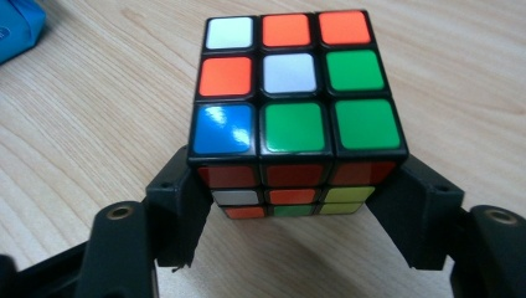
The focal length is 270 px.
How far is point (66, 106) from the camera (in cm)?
15.3
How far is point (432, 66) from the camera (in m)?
0.148
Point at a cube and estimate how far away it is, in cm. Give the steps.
Location: (298, 145)
Edges: (193, 120), (395, 109)
Size in pixels = sqrt((395 - 193)^2 + (120 - 109)^2) = 202 px
Physical size: about 5.1 cm
Distance from the camera = focal length * physical size / size in pixels = 270 * 5.1 / 202 = 6.8 cm
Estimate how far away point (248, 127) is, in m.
0.068
